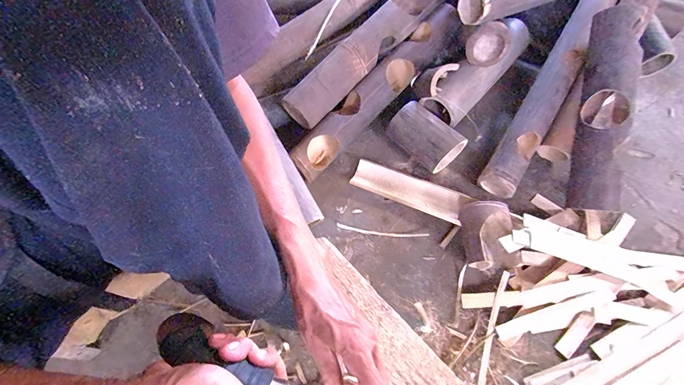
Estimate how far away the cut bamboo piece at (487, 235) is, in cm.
51.3
